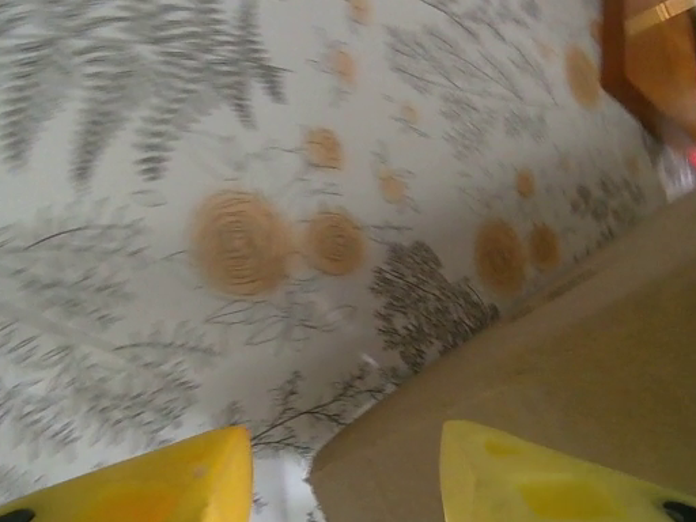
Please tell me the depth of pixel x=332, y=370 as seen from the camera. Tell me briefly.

From the viewpoint of this photo, pixel x=332, y=370 is 20.7 centimeters away.

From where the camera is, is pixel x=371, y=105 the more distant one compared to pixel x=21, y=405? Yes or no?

Yes.

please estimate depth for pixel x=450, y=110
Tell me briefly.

Seen from the camera, pixel x=450, y=110 lies at a depth of 27.6 centimeters.

